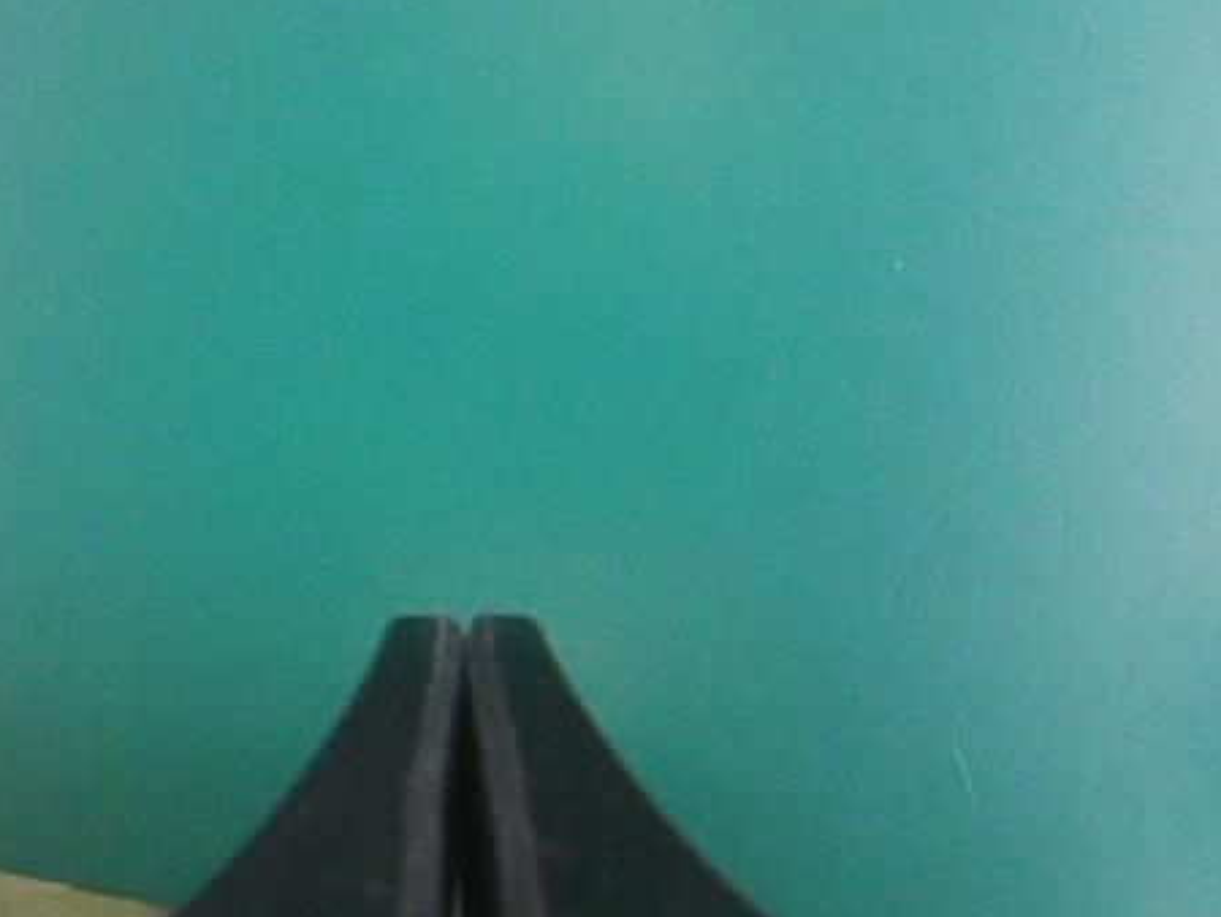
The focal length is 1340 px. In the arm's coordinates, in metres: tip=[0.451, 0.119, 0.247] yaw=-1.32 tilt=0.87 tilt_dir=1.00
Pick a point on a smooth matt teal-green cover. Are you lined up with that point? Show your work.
Smooth matt teal-green cover: at (850, 96)
Where the gripper would land, going straight down: (1016, 704)
Gap right in the picture ~ -0.023 m
Gap up in the picture ~ 0.127 m
Picture right, in the arm's axes = (cos(yaw), sin(yaw)) = (cos(-1.32), sin(-1.32)) = (0.248, -0.969)
Picture up, in the arm's axes = (-sin(yaw), cos(yaw)) = (0.969, 0.248)
Move = gap right * picture right + gap up * picture up = -0.023 * (0.248, -0.969) + 0.127 * (0.969, 0.248) = (0.117, 0.054) m
Goal = tip + move = (0.451, 0.119) + (0.117, 0.054) = (0.568, 0.173) m
Length of the move = sqrt(0.117**2 + 0.054**2) = 0.129 m
Lined up (within 0.02 m)? 0.129 >= 0.02, so no
